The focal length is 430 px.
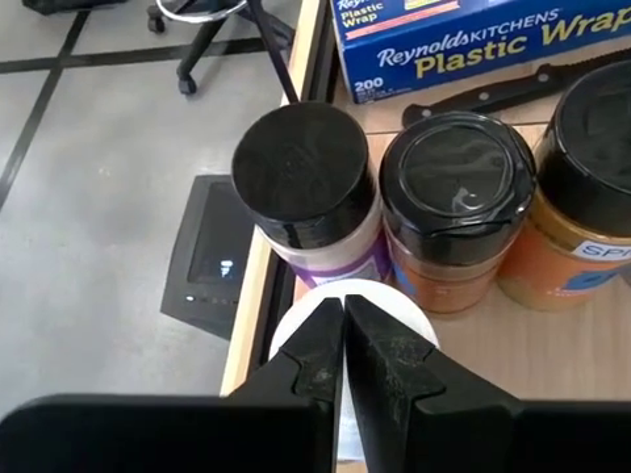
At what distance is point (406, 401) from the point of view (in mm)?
62

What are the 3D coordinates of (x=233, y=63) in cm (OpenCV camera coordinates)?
(-29.2, -61.3, 150.4)

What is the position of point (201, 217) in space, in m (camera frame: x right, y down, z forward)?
(-0.178, -0.030, 0.664)

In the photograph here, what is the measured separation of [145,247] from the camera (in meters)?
1.288

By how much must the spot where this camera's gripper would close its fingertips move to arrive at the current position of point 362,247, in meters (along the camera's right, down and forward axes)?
(0.009, -0.016, 0.040)

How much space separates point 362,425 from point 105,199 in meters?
1.498

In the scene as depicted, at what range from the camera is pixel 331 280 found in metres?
0.167

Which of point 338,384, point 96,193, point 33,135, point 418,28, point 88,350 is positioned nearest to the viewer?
point 338,384

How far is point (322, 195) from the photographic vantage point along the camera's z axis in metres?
0.124

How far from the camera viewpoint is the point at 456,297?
171mm

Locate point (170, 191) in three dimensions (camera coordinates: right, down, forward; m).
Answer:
(-0.464, -0.145, 1.349)

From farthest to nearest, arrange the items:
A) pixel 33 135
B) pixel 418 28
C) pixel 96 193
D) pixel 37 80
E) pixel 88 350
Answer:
pixel 37 80, pixel 33 135, pixel 96 193, pixel 88 350, pixel 418 28

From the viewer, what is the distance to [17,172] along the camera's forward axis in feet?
5.115

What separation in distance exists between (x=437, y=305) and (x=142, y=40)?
6.107ft

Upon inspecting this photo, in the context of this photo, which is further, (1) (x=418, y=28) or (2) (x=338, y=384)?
(1) (x=418, y=28)

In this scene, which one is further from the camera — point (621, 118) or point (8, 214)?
point (8, 214)

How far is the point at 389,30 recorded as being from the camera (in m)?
0.276

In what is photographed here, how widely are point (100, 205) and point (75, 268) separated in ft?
0.729

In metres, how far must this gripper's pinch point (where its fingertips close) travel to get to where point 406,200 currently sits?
0.038

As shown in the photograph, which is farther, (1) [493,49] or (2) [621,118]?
(1) [493,49]

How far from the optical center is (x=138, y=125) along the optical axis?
4.920 ft

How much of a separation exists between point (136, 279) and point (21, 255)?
47.8 cm

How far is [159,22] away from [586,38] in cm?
171.7

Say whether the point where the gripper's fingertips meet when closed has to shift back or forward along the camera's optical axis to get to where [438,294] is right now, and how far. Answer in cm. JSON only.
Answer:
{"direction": "forward", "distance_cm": 5.9}

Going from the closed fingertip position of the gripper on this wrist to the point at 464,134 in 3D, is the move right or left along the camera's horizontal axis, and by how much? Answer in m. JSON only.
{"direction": "right", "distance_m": 0.037}

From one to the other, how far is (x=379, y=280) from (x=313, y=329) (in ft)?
0.364

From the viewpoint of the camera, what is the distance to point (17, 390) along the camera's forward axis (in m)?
1.199
